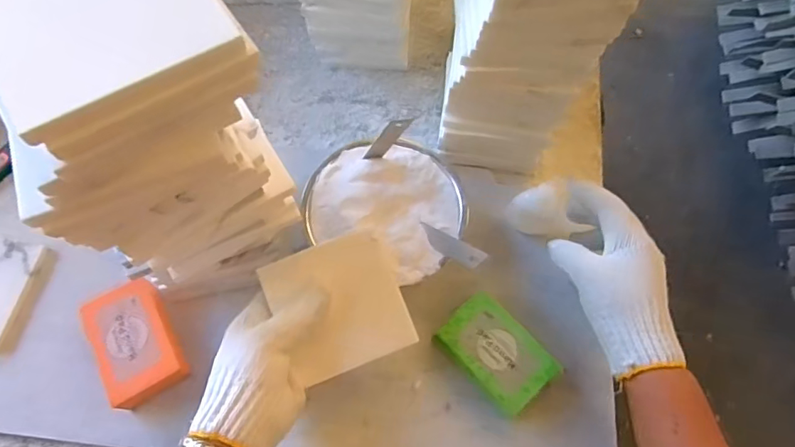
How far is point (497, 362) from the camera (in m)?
0.414
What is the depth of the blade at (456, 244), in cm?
44.5
